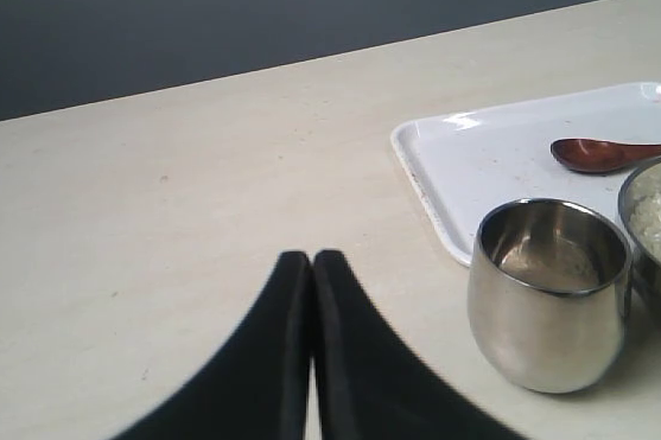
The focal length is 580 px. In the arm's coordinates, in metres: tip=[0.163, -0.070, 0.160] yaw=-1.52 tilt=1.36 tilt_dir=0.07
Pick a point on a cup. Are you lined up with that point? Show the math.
Cup: at (550, 292)
Going straight down, the gripper lands: below the picture
Offset right in the picture ≈ 0.102 m
Offset up in the picture ≈ 0.106 m
Picture right, in the arm's axes = (cos(yaw), sin(yaw)) = (cos(-1.52), sin(-1.52)) = (0.051, -0.999)
Picture up, in the arm's axes = (-sin(yaw), cos(yaw)) = (0.999, 0.051)
Move = offset right · picture right + offset up · picture up = 0.102 · (0.051, -0.999) + 0.106 · (0.999, 0.051) = (0.111, -0.096) m
Target = tip + move = (0.163, -0.070) + (0.111, -0.096) = (0.274, -0.166) m
Length of the move = √(0.111² + (-0.096)²) = 0.147 m
Lined up (within 0.02 m)? 0.147 ≥ 0.02, so no
